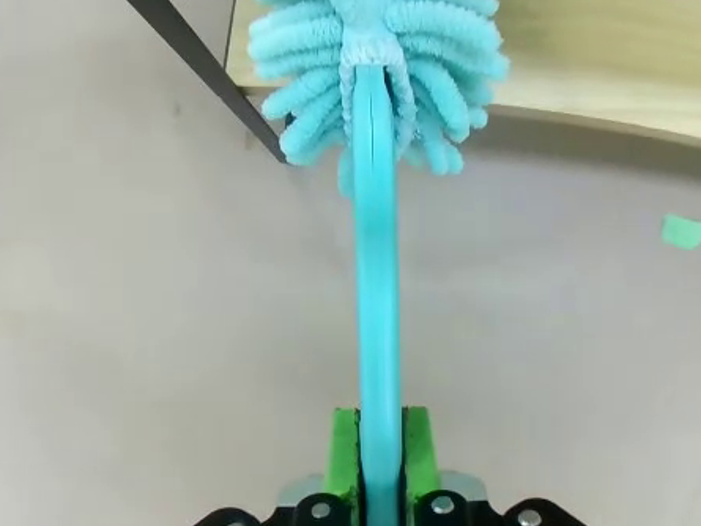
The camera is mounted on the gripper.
[request] Estimate how far the teal duster near [374, 3] lies from the shelf near [634, 43] in the physical scene.
[reply] 14.0cm.
[request] How far does the camera sit from the surface at [482, 55]?
[reply] 12.5cm.
[request] am i right that the shelf near [634, 43] is further from camera than the surface at [76, 166]
[reply] No.
[request] What's the z-distance of the teal duster near [374, 3] from the camera?
[reply] 11.9cm.
[request] Compute the depth of the surface at [19, 95] in camera coordinates.
[reply] 41.4cm.
[request] How far away from the viewer does the surface at [189, 470] sit?
[reply] 39.2cm.
[request] If you stretched a string from the surface at [501, 432] straight to the surface at [189, 470], how long would it be?
[reply] 22.4cm.
